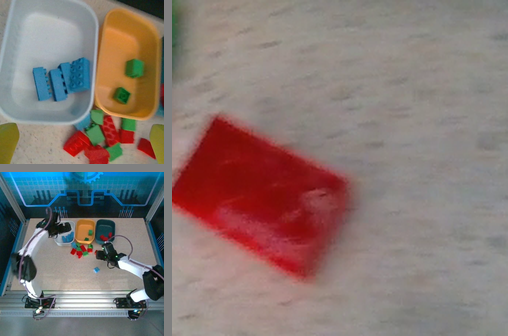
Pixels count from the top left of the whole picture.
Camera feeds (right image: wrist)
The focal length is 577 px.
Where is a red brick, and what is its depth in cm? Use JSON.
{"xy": [257, 195], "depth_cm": 16.6}
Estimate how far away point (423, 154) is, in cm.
18.2
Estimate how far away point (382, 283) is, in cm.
17.5
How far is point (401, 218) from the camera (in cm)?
17.9
